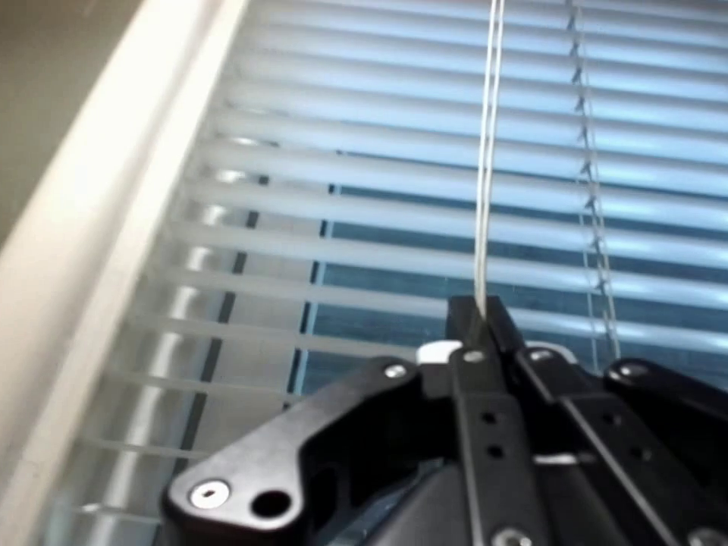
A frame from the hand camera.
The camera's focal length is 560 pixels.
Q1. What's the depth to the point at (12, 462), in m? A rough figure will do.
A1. About 0.18 m.

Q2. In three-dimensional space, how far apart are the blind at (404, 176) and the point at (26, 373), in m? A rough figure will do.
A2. About 0.19 m.

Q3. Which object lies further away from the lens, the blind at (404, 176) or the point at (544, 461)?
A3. The blind at (404, 176).

